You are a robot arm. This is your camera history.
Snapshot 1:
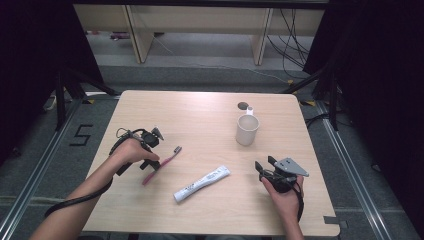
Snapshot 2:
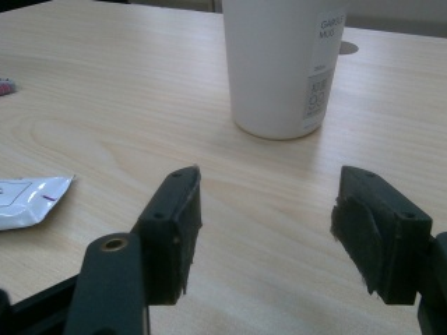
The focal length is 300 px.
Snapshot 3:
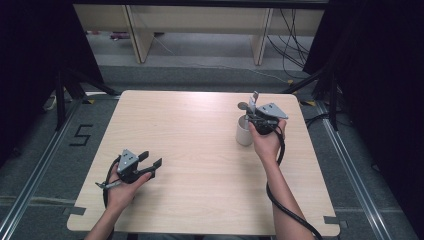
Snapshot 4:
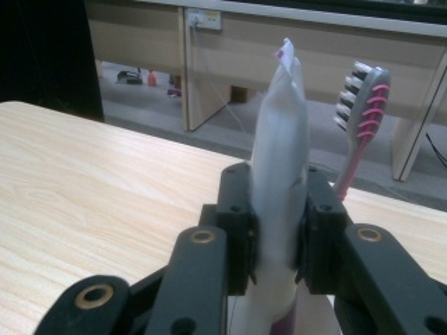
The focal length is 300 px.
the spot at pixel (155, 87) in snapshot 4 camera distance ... 229.9 cm
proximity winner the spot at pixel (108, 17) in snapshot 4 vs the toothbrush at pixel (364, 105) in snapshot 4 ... the toothbrush at pixel (364, 105) in snapshot 4
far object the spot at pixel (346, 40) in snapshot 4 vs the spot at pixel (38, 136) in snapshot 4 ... the spot at pixel (346, 40) in snapshot 4
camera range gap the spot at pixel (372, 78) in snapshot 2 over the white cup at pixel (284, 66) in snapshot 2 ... 10.1 cm
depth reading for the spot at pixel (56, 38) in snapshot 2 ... 41.3 cm
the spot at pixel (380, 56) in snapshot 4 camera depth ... 115.8 cm
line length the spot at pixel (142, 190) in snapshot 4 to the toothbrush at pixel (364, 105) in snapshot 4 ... 27.2 cm
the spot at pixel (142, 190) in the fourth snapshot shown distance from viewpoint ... 33.5 cm
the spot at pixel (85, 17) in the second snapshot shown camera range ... 48.8 cm
